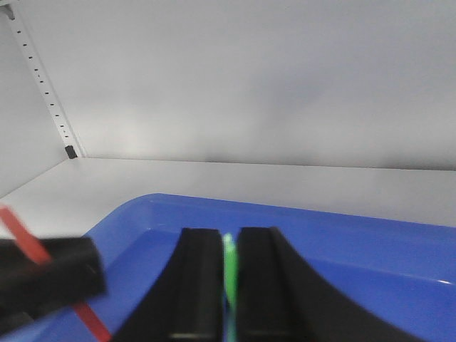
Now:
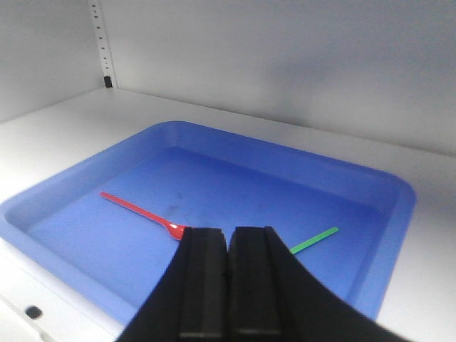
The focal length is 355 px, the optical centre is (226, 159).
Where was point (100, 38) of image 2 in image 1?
[52, 104]
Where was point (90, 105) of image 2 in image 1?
[49, 186]
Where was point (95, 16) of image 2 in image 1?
[41, 81]
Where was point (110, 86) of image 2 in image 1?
[74, 156]
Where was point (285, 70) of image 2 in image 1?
[275, 101]
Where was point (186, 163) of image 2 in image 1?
[168, 255]
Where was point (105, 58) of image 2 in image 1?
[61, 125]
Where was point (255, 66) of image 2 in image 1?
[237, 103]
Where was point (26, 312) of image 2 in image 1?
out of view
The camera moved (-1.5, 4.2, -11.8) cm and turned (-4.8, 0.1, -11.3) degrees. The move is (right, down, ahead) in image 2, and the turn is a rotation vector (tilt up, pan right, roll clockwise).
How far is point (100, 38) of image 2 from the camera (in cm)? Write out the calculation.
In image 1: (52, 104)
Lens distortion: small
Corrected for the turn = (52, 104) rotated by (4.8, -0.1, 11.3) degrees = (65, 39)
Parallax in x = 65 − 100 = -35 px
Pixels from centre = 65 − 226 = -161 px
Depth = (focal length × move right − pixels from centre × move ahead) ÷ parallax = (355 × (-1.5) − (-161) × (-11.8)) ÷ (-35) = (-532.5 − 1899.8) ÷ (-35) = -2432.3 ÷ (-35) = 69.5 cm
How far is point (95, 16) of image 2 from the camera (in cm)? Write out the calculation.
In image 1: (41, 81)
Lens distortion: small
Corrected for the turn = (41, 81) rotated by (4.8, -0.1, 11.3) degrees = (58, 13)
Parallax in x = 58 − 95 = -37 px
Pixels from centre = 58 − 226 = -168 px
Depth = (focal length × move right − pixels from centre × move ahead) ÷ parallax = (355 × (-1.5) − (-168) × (-11.8)) ÷ (-37) = (-532.5 − 1982.4) ÷ (-37) = -2514.9 ÷ (-37) = 68.0 cm
